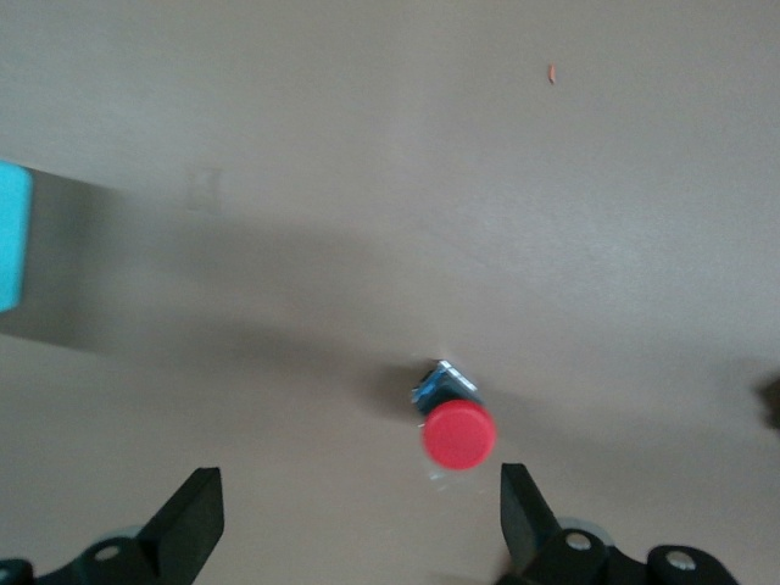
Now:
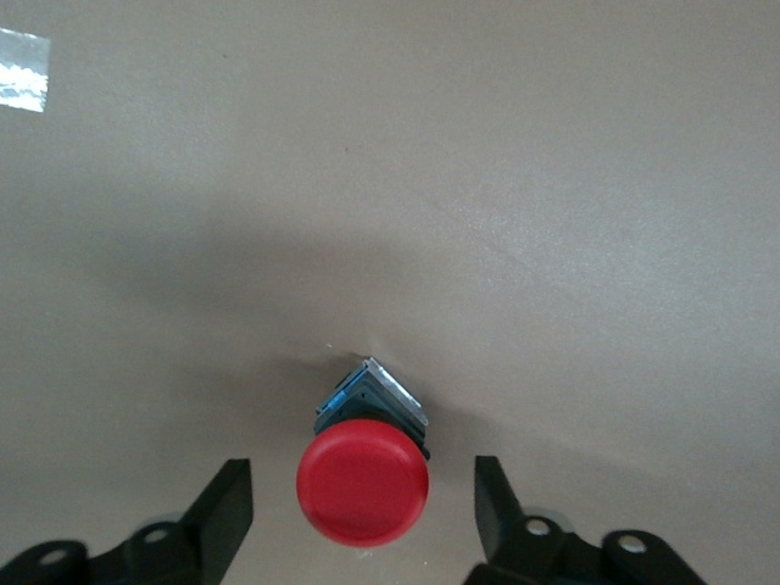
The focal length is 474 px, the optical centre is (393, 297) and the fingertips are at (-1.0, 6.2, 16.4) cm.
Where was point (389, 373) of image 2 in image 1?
[456, 370]
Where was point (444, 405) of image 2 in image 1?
[492, 388]
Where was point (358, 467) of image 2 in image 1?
[457, 426]
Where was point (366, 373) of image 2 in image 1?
[444, 371]
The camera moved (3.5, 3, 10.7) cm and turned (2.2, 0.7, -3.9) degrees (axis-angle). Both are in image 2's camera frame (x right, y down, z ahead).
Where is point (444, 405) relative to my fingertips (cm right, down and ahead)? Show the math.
In image 1: (492, 388)
Lens distortion: small
With the camera's turn undone = (492, 388) rotated by (-2.2, -0.7, 3.9) degrees = (480, 413)
Parallax in x = 480 − 444 = 36 px
Pixels from centre = 480 − 393 = 87 px
Depth = (focal length × move right − pixels from centre × move ahead) ÷ parallax = (474 × 3.5 − 87 × 10.7) ÷ 36 = (1659 − 930.9) ÷ 36 = 728.1 ÷ 36 = 20.2 cm
Right of the camera = (x − centre x) × depth ÷ focal length = (444 − 393) × 20.2 ÷ 474 = 2.2 cm
Down from the camera = (y − centre y) × depth ÷ focal length = (405 − 297) × 20.2 ÷ 474 = 4.6 cm
From the fingertips = (right, down, depth) − fingertips = (2.2, 4.6, 20.2) − (-1.0, 6.2, 16.4) = (3.2, -1.6, 3.8) cm
Is that point where the fingertips would close? no
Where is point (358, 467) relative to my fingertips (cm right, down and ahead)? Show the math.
In image 1: (457, 426)
Lens distortion: small
With the camera's turn undone = (457, 426) rotated by (-2.2, -0.7, 3.9) degrees = (442, 449)
Parallax in x = 442 − 358 = 84 px
Pixels from centre = 442 − 393 = 49 px
Depth = (focal length × move right − pixels from centre × move ahead) ÷ parallax = (474 × 3.5 − 49 × 10.7) ÷ 84 = (1659 − 524.3) ÷ 84 = 1134.7 ÷ 84 = 13.5 cm
Right of the camera = (x − centre x) × depth ÷ focal length = (358 − 393) × 13.5 ÷ 474 = -1.0 cm
Down from the camera = (y − centre y) × depth ÷ focal length = (467 − 297) × 13.5 ÷ 474 = 4.8 cm
From the fingertips = (right, down, depth) − fingertips = (-1.0, 4.8, 13.5) − (-1.0, 6.2, 16.4) = (0.0, -1.4, -2.9) cm
Is that point where the fingertips would close? maybe
